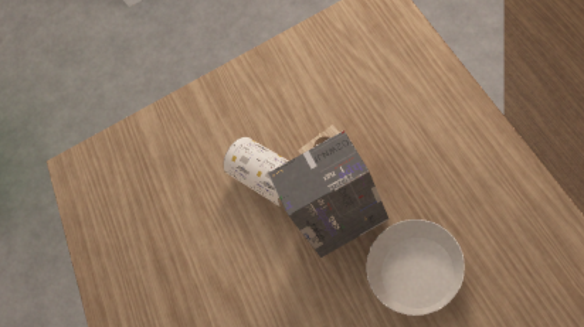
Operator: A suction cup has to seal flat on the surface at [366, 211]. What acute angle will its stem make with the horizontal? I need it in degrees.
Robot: 0
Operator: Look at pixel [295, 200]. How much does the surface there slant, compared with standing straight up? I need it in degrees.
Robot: 89
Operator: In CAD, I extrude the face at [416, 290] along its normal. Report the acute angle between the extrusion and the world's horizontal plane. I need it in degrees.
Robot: 90
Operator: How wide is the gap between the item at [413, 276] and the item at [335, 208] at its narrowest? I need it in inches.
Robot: 1
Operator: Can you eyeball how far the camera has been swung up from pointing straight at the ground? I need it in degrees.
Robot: 31
